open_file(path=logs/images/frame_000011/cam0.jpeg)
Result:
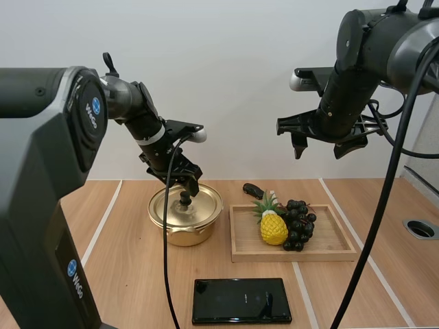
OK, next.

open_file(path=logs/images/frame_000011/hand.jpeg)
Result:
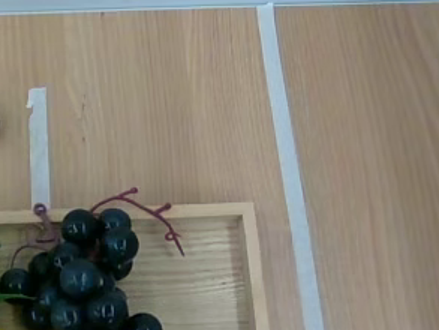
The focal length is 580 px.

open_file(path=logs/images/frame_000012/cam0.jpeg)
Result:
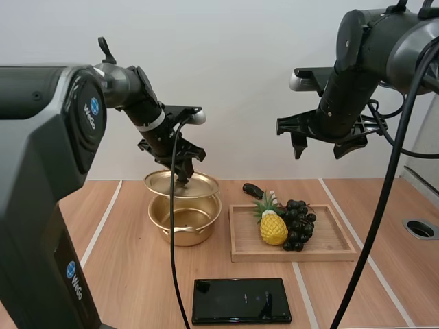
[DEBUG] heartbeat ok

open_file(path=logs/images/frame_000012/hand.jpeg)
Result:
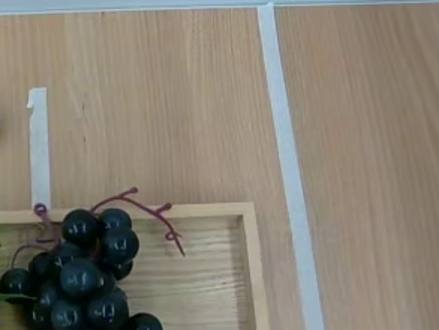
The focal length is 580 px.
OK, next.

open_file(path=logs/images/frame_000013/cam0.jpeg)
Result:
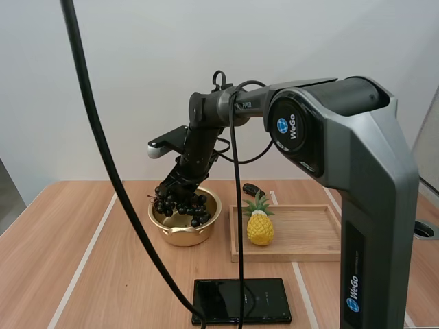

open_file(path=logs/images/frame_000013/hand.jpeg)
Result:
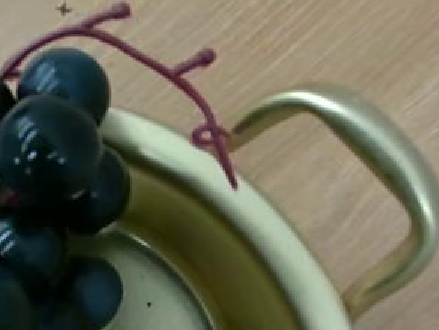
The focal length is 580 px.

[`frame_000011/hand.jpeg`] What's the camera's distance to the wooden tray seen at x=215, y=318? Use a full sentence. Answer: The wooden tray seen at x=215, y=318 has a depth from the camera of 346 millimeters.
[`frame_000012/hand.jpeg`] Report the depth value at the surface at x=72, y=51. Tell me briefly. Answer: The depth at the surface at x=72, y=51 is 400 millimeters.
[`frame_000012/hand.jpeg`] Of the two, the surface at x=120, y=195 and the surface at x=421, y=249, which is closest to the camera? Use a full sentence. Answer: Of the surface at x=120, y=195 and the surface at x=421, y=249, nearest the camera position is the surface at x=120, y=195.
